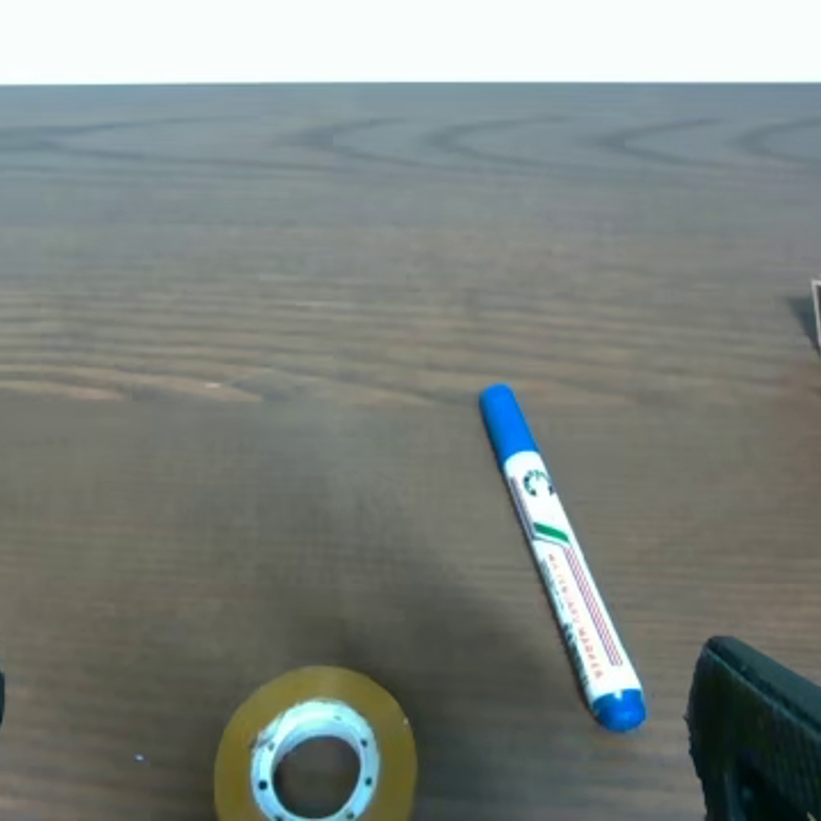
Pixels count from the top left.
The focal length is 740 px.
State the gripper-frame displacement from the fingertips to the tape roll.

0.5 cm left / 9.9 cm down / 8.6 cm forward

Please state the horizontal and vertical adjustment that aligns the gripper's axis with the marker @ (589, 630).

8.0 cm right / 9.2 cm down

